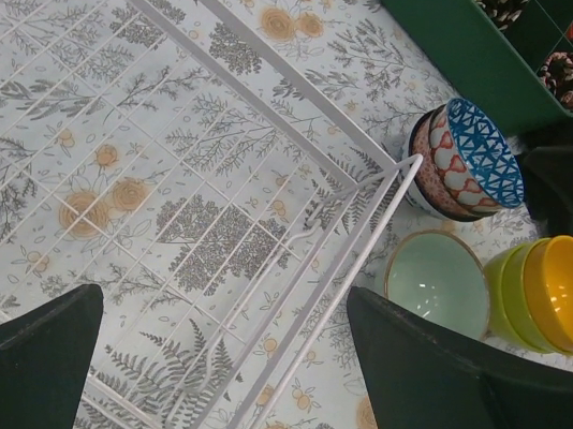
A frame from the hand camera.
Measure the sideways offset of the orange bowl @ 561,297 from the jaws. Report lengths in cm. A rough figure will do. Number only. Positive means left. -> -34
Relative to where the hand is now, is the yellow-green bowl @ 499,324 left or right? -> right
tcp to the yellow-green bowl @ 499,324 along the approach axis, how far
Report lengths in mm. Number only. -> 120
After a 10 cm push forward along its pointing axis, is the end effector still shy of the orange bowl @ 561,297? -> yes
